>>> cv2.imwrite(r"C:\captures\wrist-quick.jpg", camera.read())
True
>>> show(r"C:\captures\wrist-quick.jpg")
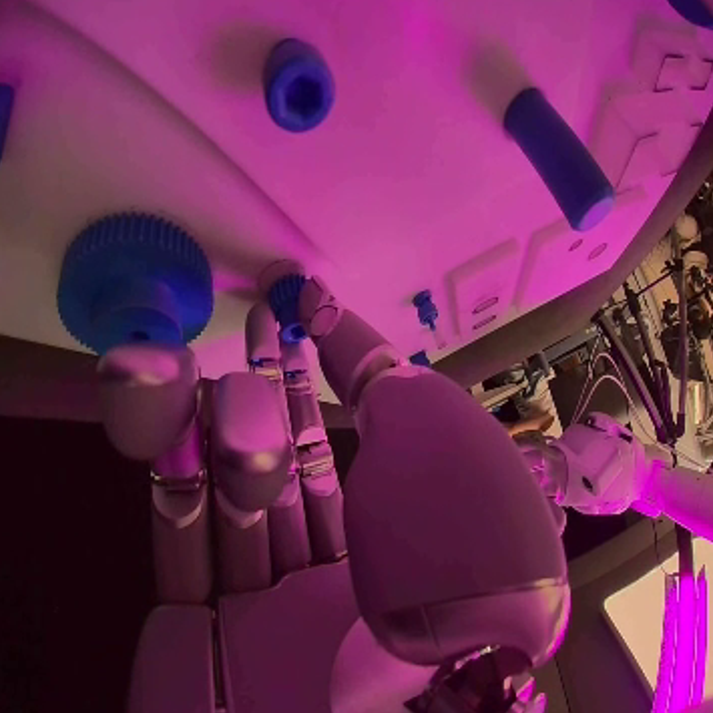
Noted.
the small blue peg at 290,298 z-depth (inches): 4.6
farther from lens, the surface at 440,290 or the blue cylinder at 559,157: surface at 440,290
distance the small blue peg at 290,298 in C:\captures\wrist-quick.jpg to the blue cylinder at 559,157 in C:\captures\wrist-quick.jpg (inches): 4.2
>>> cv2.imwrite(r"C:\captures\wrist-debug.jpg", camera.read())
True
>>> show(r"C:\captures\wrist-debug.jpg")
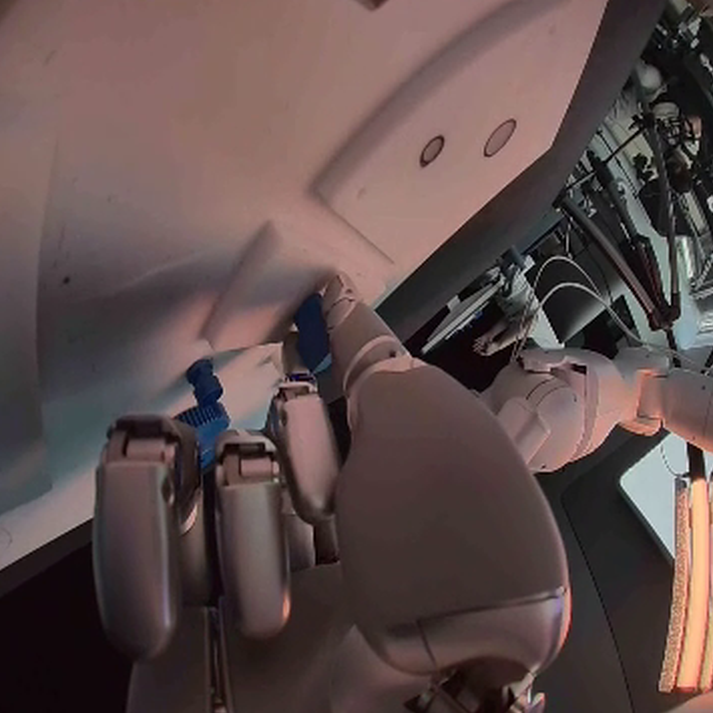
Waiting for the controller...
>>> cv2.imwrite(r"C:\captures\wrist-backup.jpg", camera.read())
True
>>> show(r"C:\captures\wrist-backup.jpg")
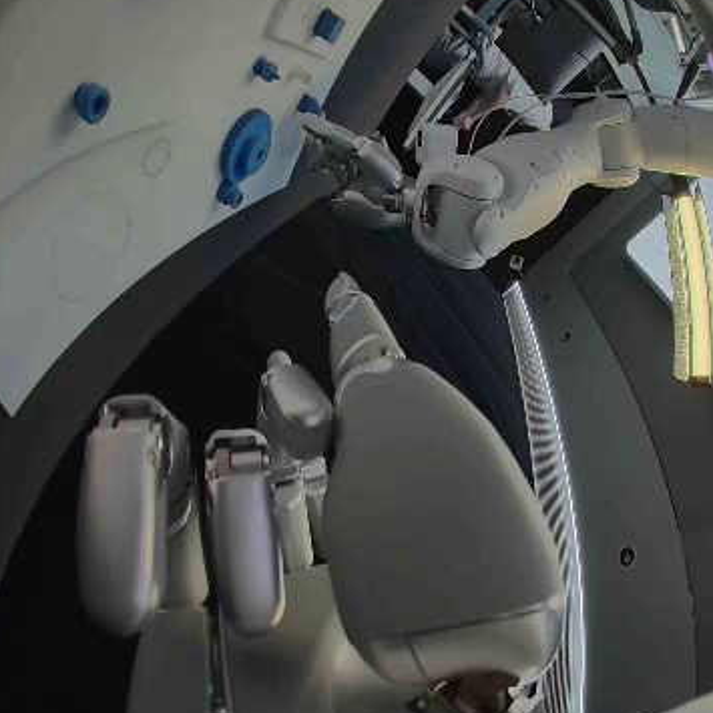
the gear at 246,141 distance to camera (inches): 8.1
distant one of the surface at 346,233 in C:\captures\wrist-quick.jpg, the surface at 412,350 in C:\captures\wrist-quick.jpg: surface at 412,350 in C:\captures\wrist-quick.jpg
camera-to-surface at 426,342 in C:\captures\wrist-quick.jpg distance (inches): 10.3
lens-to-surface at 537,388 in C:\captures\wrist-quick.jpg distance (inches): 55.2
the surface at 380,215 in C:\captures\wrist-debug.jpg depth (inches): 4.6
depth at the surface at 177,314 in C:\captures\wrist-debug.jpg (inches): 3.4
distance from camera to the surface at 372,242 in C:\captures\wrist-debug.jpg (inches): 5.2
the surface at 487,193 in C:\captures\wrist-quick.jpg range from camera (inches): 4.2
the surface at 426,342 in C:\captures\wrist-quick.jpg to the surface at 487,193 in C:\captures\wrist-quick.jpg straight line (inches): 6.3
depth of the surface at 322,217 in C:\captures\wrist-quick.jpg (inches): 3.7
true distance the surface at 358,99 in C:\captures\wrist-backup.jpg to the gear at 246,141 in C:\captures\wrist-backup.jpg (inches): 12.1
